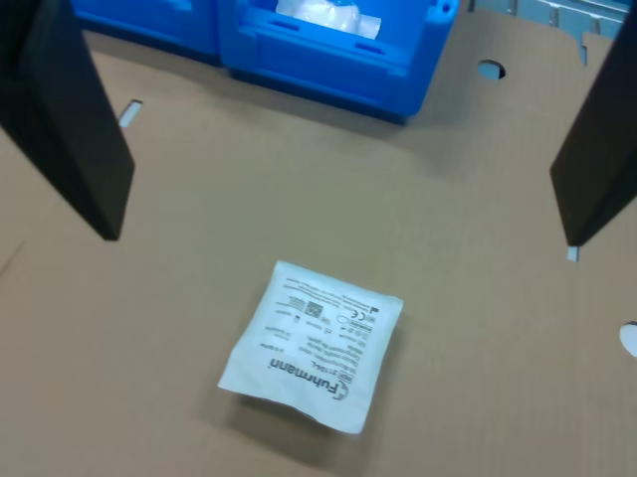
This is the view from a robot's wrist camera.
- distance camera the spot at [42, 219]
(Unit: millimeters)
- Roughly 364 mm.
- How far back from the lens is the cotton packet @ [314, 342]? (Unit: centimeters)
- 31.1 cm from the camera.
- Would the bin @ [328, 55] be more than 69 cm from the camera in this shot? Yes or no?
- no
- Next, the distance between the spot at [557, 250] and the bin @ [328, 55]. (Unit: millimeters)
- Straight line: 198 mm.
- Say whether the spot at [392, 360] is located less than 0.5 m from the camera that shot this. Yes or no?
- yes
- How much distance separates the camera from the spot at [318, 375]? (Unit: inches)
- I'd estimate 11.8 in.
